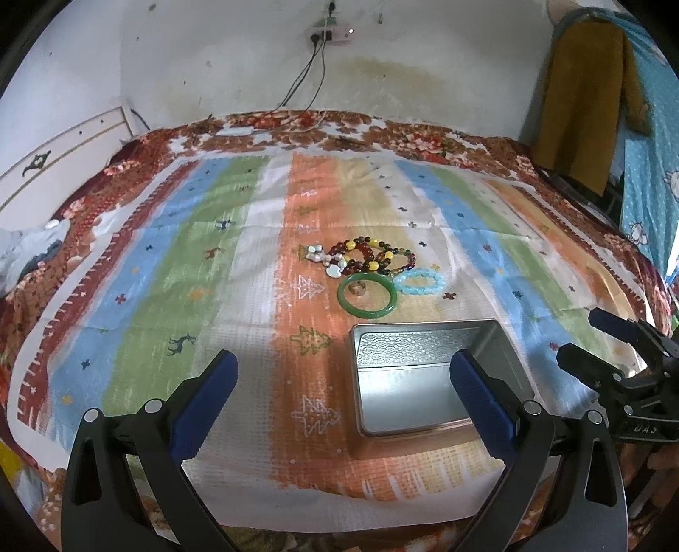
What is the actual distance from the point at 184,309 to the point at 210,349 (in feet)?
0.243

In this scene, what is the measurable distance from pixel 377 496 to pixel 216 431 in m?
0.143

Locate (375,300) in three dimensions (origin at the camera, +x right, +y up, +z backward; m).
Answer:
(0.039, -0.025, -0.325)

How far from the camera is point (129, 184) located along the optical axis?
52.5 cm

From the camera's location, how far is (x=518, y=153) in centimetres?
95.7

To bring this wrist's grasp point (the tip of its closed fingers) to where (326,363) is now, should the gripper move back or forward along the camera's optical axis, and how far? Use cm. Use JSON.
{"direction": "forward", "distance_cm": 11.9}

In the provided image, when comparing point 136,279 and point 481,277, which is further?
point 481,277

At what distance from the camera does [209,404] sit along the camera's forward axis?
77mm

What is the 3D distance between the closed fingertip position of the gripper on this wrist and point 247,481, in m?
0.129

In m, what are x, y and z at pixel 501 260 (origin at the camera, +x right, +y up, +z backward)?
(0.296, 0.038, -0.428)

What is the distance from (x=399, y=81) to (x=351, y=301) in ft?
3.575

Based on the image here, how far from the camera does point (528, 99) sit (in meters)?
0.891

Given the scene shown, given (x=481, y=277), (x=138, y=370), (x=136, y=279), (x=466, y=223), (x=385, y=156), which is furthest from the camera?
(x=385, y=156)

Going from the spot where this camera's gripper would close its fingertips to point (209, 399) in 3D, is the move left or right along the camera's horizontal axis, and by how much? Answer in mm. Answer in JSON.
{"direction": "left", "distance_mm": 48}

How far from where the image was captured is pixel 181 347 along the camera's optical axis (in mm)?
230

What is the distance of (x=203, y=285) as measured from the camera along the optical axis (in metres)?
0.304

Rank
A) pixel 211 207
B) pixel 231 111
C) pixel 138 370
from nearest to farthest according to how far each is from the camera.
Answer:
pixel 138 370 < pixel 211 207 < pixel 231 111

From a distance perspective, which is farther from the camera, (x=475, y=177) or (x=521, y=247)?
(x=475, y=177)

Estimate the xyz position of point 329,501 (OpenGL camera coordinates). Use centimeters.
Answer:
(-1.0, -14.4, -12.5)

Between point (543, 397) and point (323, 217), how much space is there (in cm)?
44.0

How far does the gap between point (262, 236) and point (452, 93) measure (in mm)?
1163

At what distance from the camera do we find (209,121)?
0.855 m

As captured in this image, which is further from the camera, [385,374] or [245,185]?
[245,185]

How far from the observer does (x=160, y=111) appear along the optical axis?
0.784 metres

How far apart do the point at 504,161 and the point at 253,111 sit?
1.143 metres

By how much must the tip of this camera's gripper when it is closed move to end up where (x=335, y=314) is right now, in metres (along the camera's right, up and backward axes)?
(-0.010, -0.005, -0.169)

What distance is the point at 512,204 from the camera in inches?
26.43
